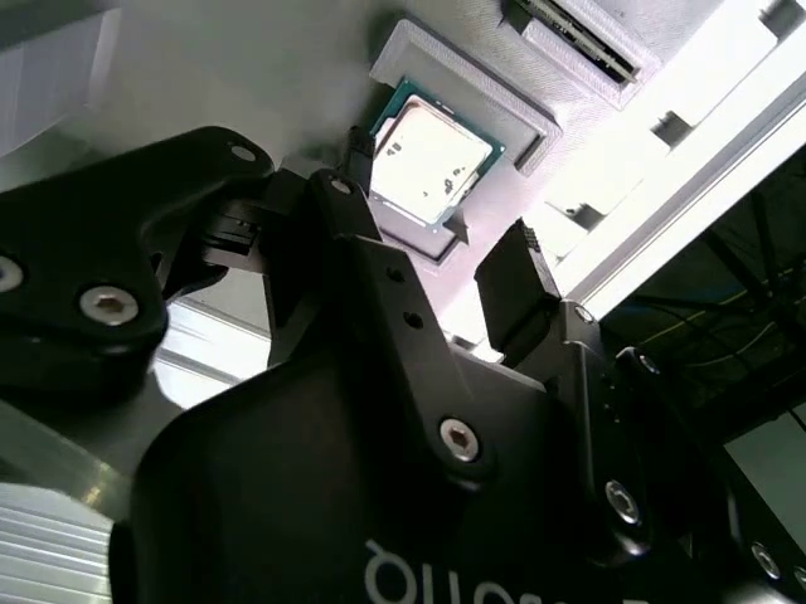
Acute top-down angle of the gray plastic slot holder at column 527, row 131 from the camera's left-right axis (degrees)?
About 32°.
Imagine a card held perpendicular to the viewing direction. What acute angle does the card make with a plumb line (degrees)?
About 48°.
